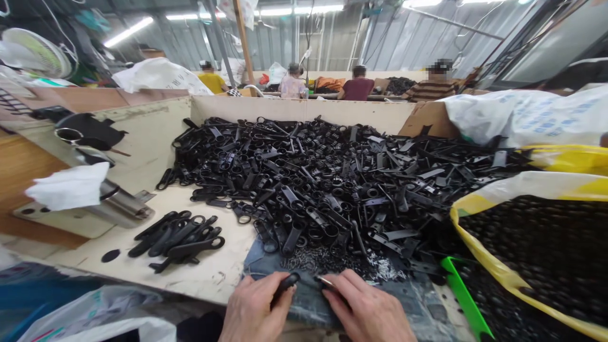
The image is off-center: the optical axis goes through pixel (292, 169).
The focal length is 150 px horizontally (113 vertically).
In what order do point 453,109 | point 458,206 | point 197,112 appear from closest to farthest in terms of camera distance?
point 458,206, point 453,109, point 197,112

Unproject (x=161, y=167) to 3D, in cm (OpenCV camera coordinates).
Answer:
(-42.8, -1.0, 48.9)

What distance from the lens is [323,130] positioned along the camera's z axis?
512 millimetres

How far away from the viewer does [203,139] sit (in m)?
0.53

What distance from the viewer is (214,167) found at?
0.49 metres

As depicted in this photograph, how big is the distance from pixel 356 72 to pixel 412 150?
2035 mm

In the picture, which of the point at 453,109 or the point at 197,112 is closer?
the point at 453,109

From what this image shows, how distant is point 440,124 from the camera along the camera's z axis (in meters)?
0.48

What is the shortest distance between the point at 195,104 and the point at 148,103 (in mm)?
167

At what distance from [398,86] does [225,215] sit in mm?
3255

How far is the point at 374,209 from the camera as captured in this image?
0.37 meters

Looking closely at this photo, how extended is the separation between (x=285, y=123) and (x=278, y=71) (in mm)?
2637

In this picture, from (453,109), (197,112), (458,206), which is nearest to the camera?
(458,206)

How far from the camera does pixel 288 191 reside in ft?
1.27

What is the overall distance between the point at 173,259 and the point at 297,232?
0.25 meters

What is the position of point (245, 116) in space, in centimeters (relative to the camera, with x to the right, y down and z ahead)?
(-17.4, -26.2, 55.5)

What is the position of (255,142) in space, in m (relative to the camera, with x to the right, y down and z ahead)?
(-0.121, -0.118, 0.487)

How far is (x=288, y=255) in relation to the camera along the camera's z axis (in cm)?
30.8

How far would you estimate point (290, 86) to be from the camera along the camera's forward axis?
1.98m

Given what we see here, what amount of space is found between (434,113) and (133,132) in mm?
861

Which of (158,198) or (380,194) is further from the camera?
(158,198)

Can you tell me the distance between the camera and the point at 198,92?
66.8cm
